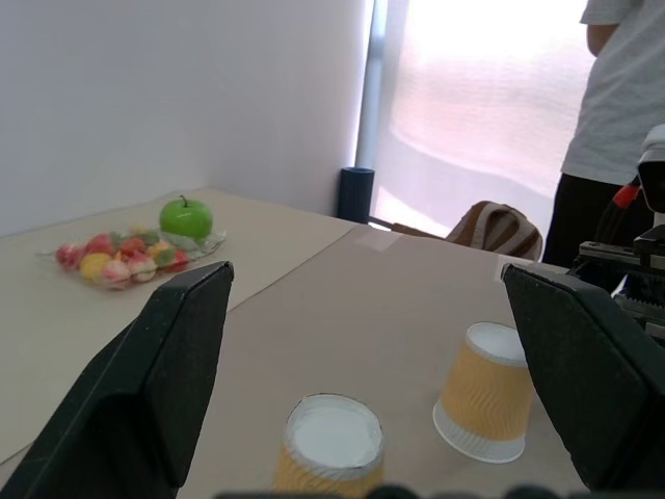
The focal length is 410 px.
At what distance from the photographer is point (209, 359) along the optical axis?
0.09 m

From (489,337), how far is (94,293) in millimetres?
436

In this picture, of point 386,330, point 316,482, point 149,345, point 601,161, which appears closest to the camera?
point 149,345

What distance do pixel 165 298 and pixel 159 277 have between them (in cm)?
50.4

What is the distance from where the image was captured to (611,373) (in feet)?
0.21

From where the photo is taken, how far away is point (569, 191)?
3.027ft

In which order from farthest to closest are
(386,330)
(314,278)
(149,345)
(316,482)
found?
(314,278) > (386,330) > (316,482) > (149,345)

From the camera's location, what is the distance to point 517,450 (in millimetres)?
308

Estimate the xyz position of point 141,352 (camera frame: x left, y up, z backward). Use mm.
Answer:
(30, -16, -63)

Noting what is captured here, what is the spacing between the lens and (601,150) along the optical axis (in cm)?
90.0

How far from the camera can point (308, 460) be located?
0.20m

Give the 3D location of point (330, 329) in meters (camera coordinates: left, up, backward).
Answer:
(0.002, -0.086, -0.457)

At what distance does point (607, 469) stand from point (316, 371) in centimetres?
33.2

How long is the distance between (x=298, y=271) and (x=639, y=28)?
2.982 ft

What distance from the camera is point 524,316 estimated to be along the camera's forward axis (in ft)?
0.30

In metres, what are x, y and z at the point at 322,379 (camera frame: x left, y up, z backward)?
(0.009, -0.117, -0.374)

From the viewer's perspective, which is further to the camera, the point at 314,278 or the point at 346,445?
the point at 314,278

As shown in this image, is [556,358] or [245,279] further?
[245,279]

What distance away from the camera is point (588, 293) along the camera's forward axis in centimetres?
7.7

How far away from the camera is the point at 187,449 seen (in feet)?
0.24

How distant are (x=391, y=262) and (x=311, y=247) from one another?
135mm

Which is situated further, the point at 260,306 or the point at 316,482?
the point at 260,306
